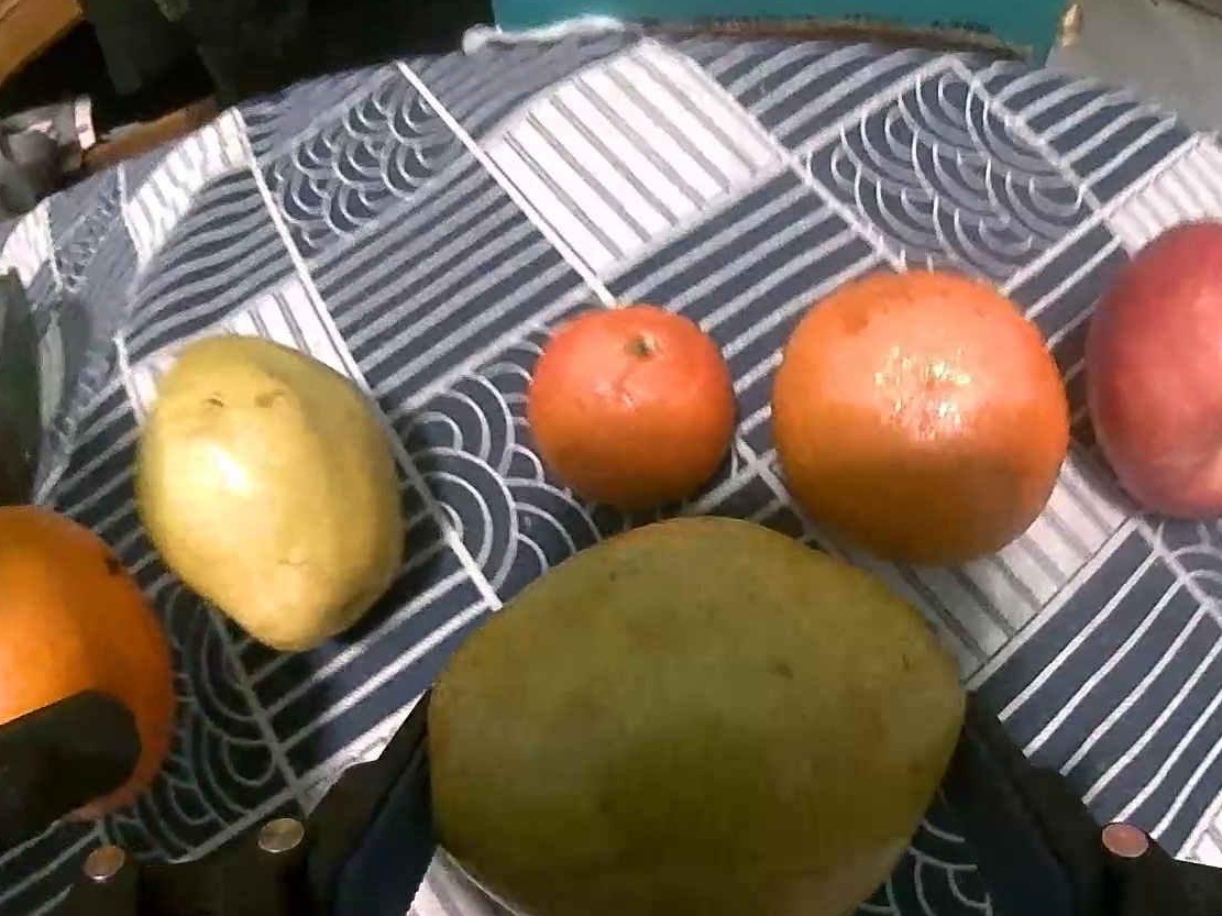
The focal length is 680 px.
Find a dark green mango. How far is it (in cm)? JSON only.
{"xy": [694, 740], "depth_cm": 8.1}
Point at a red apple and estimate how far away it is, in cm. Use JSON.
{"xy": [1217, 366], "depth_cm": 10.5}
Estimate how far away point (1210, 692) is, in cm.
13.5
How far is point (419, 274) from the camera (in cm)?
18.7
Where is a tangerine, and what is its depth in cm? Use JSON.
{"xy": [630, 405], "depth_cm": 13.2}
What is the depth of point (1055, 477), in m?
0.12
